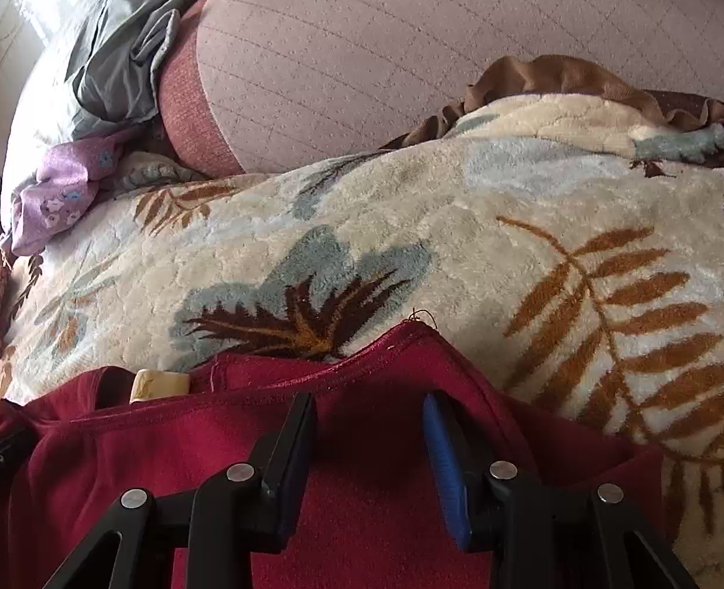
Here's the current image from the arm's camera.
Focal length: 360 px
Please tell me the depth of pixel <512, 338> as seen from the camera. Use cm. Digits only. 13.1
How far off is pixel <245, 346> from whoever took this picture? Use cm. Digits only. 17.4
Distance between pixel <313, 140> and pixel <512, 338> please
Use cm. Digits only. 23.4
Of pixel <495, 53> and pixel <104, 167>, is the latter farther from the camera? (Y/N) Y
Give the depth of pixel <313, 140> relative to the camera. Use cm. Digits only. 28.4
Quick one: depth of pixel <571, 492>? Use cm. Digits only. 6.7
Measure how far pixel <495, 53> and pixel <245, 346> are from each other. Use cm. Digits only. 25.1
